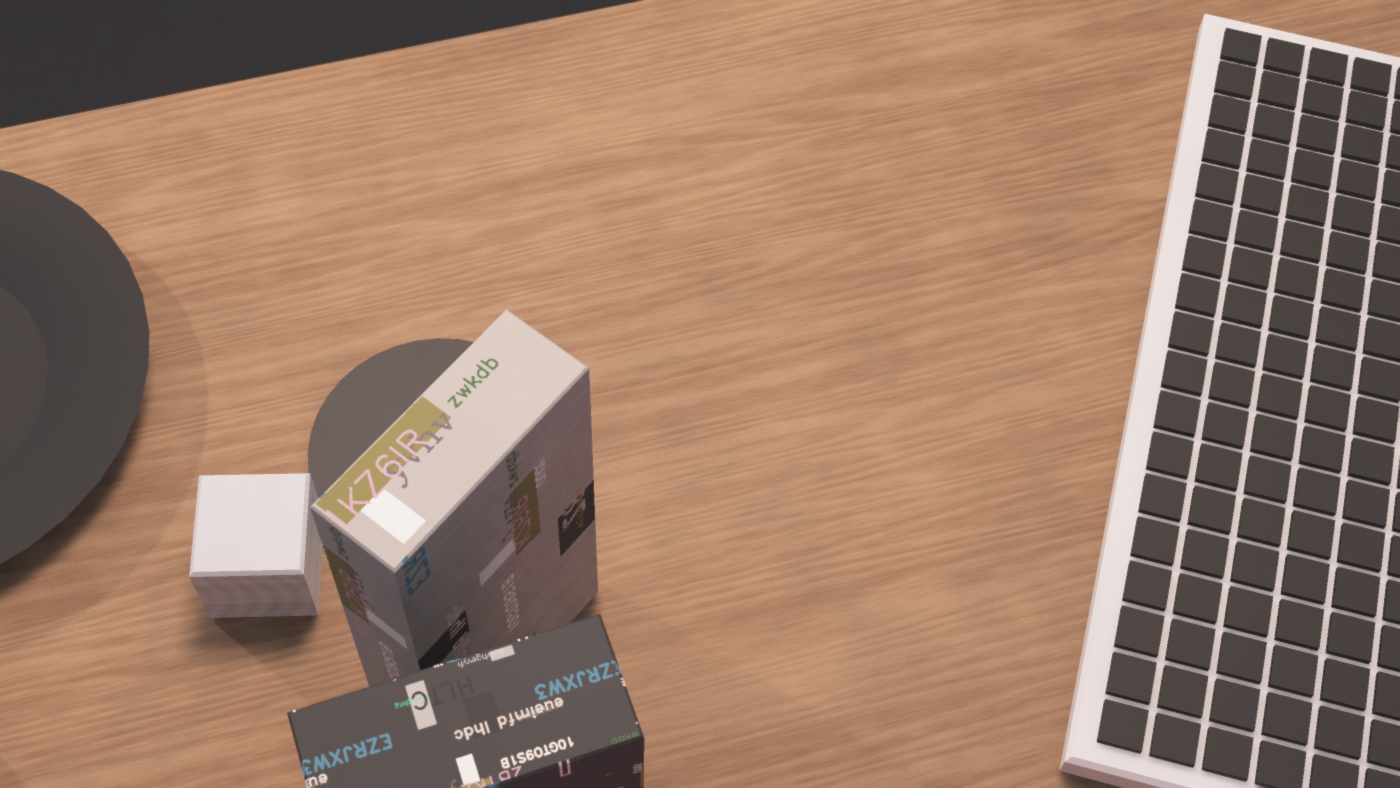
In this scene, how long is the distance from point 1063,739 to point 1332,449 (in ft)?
0.52

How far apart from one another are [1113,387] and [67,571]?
1.359 ft

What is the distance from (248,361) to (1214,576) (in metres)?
0.39

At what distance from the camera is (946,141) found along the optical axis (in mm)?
852

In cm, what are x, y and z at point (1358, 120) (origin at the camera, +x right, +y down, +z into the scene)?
(28.2, -11.7, 84.2)

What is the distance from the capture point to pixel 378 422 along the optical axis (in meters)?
0.77

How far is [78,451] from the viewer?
0.75 metres

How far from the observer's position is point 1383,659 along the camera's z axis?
0.72 metres

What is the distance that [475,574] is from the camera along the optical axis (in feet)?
2.03

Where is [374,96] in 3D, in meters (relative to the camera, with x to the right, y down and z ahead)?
(-0.141, -0.129, 0.854)

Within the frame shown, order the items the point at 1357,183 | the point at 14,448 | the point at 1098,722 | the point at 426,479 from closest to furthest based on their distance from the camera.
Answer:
the point at 426,479
the point at 1098,722
the point at 14,448
the point at 1357,183

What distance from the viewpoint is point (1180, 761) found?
0.70m

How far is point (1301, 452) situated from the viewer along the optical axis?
2.503ft

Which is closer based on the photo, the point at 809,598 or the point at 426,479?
the point at 426,479

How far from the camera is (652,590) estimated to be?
2.445 ft

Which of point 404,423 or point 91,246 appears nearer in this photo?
point 404,423

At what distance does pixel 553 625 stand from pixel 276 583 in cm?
10.1
